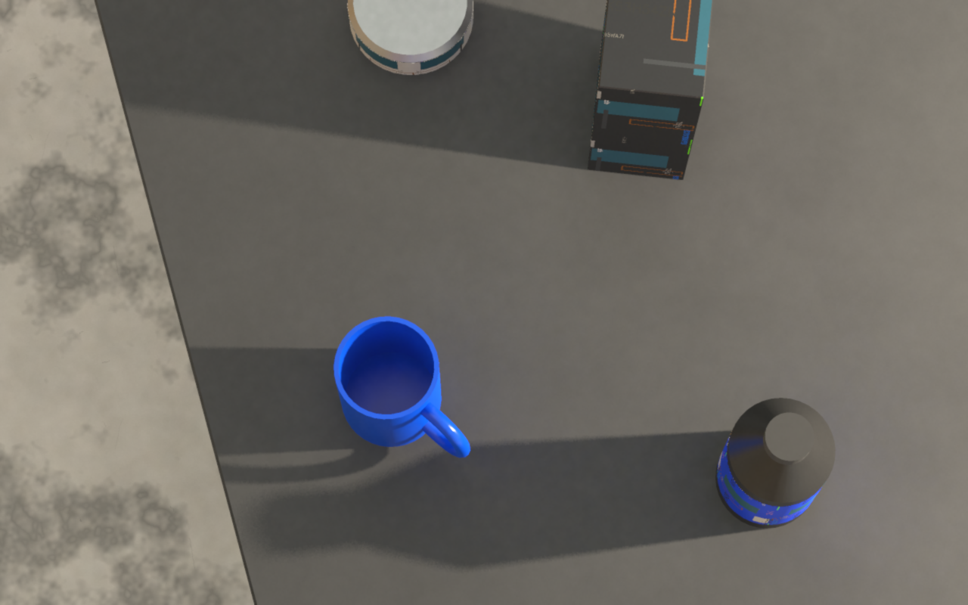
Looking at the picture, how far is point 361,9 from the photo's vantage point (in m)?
1.847

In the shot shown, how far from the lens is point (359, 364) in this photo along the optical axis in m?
1.820

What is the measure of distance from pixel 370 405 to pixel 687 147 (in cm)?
27.0

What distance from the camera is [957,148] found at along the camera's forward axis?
1860 mm

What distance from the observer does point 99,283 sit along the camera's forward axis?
2.555 meters

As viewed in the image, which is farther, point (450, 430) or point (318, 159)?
point (318, 159)

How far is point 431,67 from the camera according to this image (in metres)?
1.860

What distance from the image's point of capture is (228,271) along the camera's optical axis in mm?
1840

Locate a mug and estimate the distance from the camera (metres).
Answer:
(393, 383), 1.817 metres

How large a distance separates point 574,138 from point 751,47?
0.138 meters

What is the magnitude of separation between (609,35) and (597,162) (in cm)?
16.4

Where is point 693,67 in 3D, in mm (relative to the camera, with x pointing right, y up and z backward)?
(129, 144, -1686)

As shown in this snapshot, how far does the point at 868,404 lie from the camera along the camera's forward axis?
181.8 centimetres

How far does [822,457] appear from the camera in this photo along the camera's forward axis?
5.562 ft

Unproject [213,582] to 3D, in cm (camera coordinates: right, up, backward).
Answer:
(-24.6, -25.4, -248.8)

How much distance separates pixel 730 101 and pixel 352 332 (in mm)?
325
